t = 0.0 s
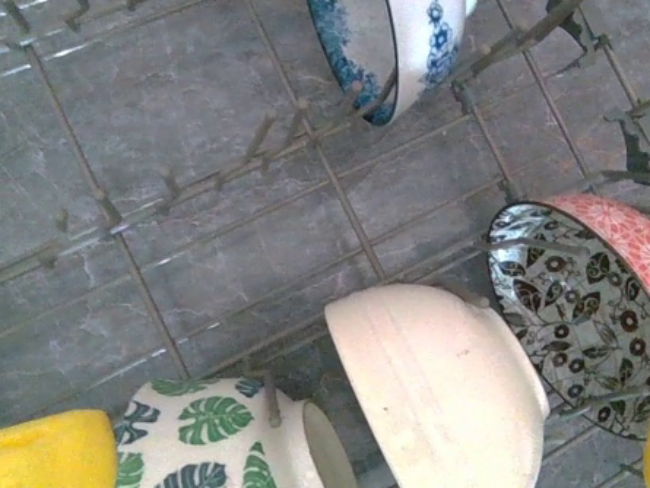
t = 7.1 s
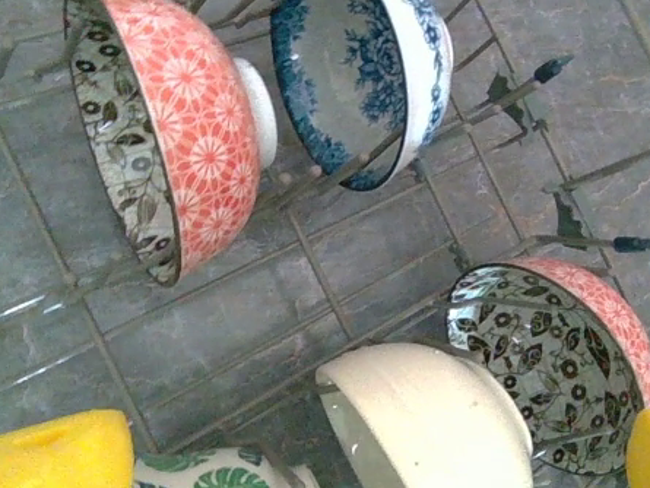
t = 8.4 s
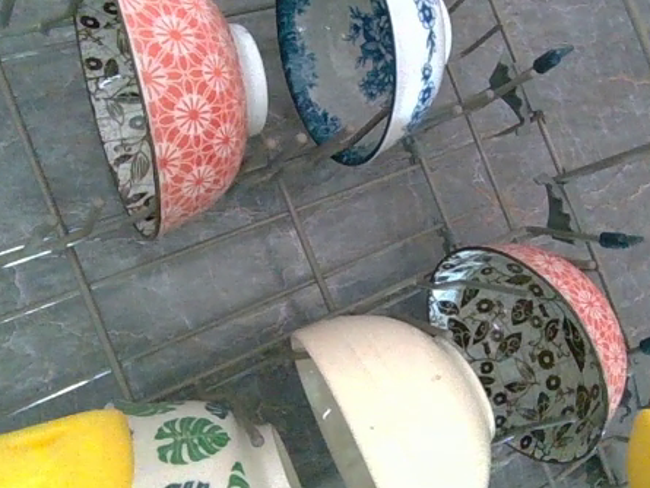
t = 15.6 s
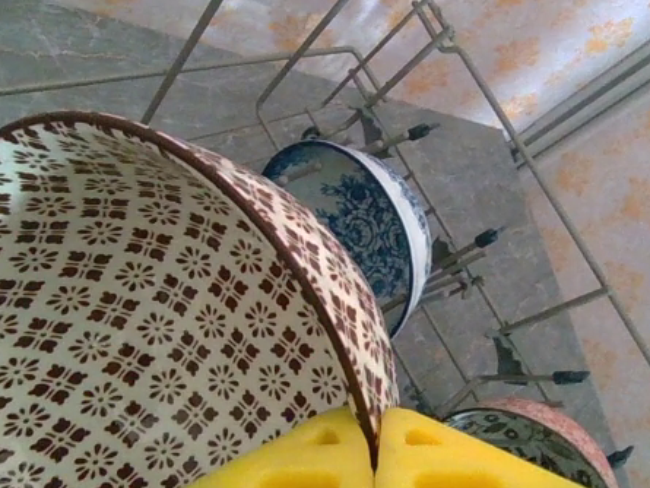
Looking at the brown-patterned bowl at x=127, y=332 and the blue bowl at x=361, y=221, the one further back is the blue bowl.
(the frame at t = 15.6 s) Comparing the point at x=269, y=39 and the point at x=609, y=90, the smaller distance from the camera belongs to the point at x=269, y=39.
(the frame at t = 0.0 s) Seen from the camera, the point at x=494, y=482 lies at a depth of 194 mm.
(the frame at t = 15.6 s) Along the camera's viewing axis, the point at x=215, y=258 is 158 mm out.
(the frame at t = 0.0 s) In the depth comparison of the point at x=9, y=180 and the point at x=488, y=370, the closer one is the point at x=488, y=370.
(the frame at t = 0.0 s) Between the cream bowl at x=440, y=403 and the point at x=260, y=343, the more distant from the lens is the point at x=260, y=343.
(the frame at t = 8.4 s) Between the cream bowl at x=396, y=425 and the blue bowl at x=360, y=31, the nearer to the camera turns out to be the cream bowl.
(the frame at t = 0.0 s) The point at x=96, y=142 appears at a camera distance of 329 mm.
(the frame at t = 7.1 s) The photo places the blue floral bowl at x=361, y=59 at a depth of 309 mm.
